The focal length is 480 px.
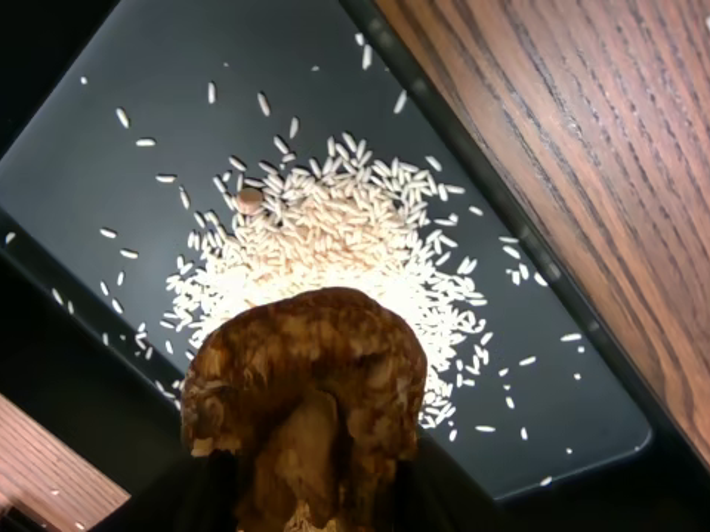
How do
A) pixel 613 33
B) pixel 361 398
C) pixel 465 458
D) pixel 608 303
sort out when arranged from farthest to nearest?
pixel 465 458 → pixel 608 303 → pixel 613 33 → pixel 361 398

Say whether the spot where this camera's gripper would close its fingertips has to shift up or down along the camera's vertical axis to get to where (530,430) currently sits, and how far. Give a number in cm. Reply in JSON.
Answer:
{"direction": "down", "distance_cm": 3.3}

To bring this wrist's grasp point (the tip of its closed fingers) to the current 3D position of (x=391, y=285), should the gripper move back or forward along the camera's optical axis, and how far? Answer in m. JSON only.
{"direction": "forward", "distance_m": 0.080}

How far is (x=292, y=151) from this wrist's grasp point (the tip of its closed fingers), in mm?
94

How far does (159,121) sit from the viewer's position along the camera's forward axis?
154 mm

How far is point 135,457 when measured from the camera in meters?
0.199

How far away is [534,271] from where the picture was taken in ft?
0.548

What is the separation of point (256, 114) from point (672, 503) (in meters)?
0.204

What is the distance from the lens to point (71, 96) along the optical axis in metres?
0.153

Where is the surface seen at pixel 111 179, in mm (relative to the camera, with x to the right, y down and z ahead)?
(-88, -31, 166)

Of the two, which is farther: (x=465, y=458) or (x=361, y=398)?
(x=465, y=458)

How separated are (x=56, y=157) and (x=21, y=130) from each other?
1.5 cm

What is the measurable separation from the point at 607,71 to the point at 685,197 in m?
0.048

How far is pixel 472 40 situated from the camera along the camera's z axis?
0.139 m

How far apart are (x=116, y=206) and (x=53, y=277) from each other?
0.050 meters

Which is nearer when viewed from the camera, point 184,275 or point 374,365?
point 374,365

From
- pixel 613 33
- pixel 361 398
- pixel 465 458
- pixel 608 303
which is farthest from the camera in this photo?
pixel 465 458

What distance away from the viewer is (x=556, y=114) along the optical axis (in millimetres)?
146

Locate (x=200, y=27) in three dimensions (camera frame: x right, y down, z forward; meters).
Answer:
(-0.046, -0.071, 0.140)

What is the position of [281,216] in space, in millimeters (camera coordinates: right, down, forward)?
(-26, -17, 165)

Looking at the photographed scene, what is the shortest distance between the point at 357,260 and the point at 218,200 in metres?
0.053

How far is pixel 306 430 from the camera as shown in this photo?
0.079 m

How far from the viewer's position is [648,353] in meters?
0.183

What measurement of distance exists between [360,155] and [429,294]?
5.6 cm

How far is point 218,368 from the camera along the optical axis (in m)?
0.083

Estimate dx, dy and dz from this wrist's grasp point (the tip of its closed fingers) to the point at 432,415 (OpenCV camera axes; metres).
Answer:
(0.041, 0.028, 0.108)
